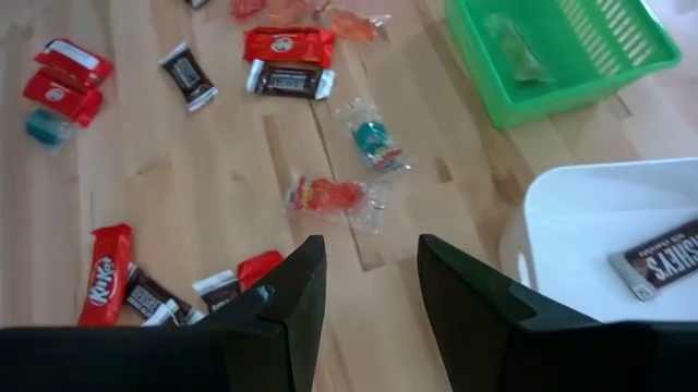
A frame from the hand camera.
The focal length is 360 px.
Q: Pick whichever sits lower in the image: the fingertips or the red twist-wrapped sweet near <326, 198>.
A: The fingertips
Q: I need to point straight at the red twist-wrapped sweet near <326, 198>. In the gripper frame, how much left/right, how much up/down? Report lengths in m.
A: 0.03 left and 0.04 down
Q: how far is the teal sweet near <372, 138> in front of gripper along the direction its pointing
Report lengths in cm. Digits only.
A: 19
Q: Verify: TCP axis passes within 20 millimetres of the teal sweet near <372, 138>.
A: Yes
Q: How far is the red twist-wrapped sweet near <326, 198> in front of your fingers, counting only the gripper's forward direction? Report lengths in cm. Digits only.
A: 16
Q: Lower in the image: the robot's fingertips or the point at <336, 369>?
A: The point at <336, 369>
